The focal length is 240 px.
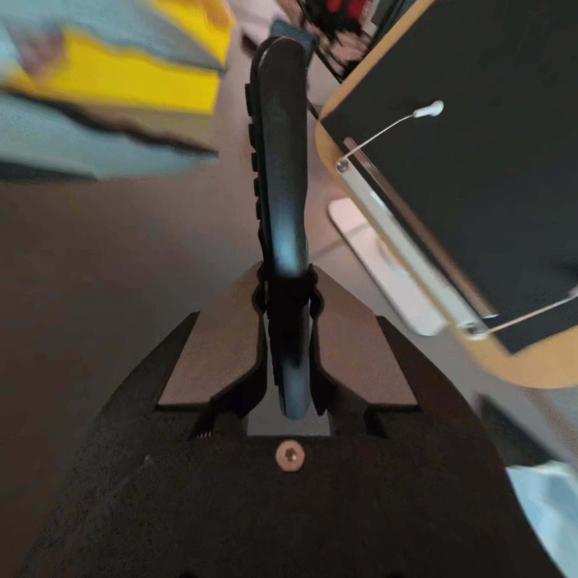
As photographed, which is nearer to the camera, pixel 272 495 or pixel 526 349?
pixel 272 495

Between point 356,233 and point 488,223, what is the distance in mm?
161

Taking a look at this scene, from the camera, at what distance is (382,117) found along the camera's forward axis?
0.235 meters

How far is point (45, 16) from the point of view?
0.086 m

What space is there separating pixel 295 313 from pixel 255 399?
4.7 cm

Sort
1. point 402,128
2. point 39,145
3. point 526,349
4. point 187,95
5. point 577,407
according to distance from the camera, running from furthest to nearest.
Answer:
1. point 577,407
2. point 187,95
3. point 402,128
4. point 526,349
5. point 39,145

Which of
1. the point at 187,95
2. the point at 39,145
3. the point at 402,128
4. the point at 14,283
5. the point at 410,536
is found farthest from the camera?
the point at 187,95

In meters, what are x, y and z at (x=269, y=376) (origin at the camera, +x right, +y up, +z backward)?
(-0.017, -0.078, -0.214)

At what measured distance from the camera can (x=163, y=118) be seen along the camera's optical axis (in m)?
0.303

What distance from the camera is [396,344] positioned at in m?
0.081

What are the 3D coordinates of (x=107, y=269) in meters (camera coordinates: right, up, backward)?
(-0.152, 0.017, -0.203)

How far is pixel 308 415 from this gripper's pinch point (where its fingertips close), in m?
0.139

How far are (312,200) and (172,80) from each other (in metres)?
0.217

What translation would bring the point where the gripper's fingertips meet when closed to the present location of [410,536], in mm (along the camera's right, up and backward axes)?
(21, -55, 113)

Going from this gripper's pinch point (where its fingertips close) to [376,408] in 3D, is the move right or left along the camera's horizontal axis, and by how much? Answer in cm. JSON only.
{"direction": "right", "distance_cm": 2.3}

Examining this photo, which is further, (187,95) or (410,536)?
(187,95)

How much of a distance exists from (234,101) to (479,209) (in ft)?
1.230

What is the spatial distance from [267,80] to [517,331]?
25.7 centimetres

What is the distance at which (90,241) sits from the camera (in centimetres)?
20.7

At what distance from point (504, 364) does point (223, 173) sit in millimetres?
352

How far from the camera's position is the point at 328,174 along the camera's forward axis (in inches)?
15.47

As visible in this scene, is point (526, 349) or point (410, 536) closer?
point (410, 536)

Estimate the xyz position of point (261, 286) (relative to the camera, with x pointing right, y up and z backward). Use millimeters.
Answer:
(-13, 1, -112)

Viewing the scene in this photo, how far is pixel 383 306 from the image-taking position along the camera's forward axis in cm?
30.7

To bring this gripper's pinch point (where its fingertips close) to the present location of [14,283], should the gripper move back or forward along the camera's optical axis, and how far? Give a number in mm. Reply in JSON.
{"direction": "forward", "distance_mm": 23}

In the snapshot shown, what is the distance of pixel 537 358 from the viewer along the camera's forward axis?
200 millimetres

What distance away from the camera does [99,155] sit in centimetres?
11.9
